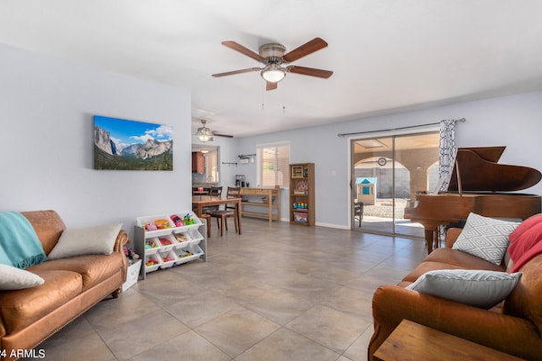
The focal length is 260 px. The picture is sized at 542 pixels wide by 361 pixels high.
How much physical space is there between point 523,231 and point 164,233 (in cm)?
345

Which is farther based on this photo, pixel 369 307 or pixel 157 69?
pixel 157 69

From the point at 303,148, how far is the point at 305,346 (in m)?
5.32

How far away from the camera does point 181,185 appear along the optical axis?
12.5ft

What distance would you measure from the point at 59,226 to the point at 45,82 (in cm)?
152

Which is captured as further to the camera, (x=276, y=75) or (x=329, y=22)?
(x=276, y=75)

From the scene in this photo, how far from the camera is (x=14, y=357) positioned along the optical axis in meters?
1.47

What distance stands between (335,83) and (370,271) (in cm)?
252

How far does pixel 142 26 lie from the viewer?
2215 mm

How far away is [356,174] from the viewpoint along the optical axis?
5.79m

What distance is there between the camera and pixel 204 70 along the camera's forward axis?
3.12 metres

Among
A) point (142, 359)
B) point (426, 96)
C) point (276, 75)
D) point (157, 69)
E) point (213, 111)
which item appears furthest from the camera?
point (213, 111)

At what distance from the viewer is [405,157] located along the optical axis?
5133 millimetres

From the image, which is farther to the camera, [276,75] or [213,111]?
[213,111]

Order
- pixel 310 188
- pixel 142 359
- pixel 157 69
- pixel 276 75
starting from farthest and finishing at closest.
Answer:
pixel 310 188 > pixel 157 69 > pixel 276 75 > pixel 142 359

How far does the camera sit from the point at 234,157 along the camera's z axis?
326 inches

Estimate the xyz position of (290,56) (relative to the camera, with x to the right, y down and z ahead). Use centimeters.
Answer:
(18, -113, 232)

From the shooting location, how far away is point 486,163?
309 centimetres

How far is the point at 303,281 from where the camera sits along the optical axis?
289 cm

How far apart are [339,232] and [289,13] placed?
178 inches

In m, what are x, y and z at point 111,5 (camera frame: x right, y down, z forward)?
(-1.21, -1.33, 1.94)

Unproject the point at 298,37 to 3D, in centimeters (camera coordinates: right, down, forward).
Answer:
(25, -132, 235)

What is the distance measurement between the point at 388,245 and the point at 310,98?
286 centimetres
